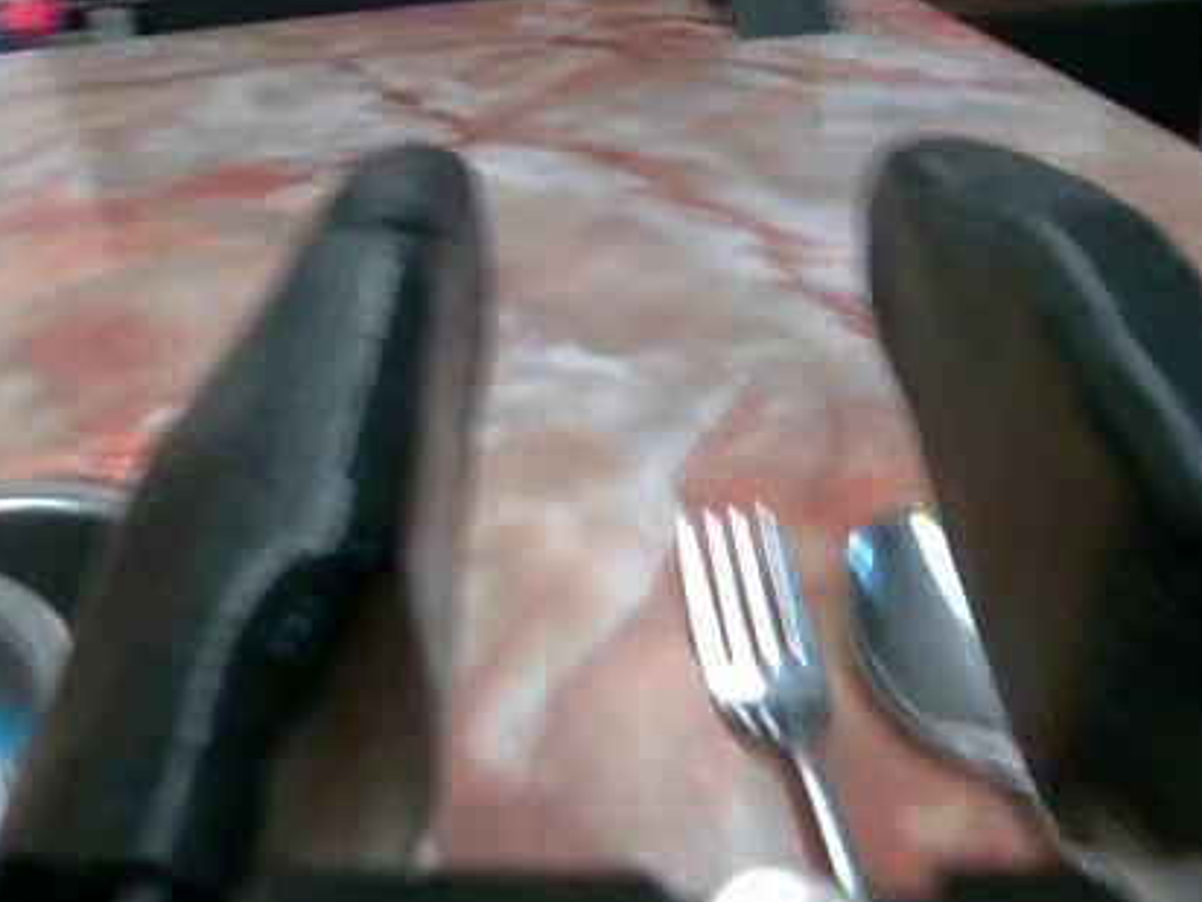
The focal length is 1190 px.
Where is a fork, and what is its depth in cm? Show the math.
Location: (762, 631)
Opposite edges: (724, 718), (828, 688)
Apparent size = sqrt((828 - 724)^2 + (718 - 688)^2) = 108 px
True size: about 2.1 cm
Distance from the camera = focal length * true size / apparent size = 1190 * 2.1 / 108 = 23.1 cm
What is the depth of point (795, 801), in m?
0.202
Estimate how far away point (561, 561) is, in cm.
26.6
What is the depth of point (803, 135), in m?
0.529
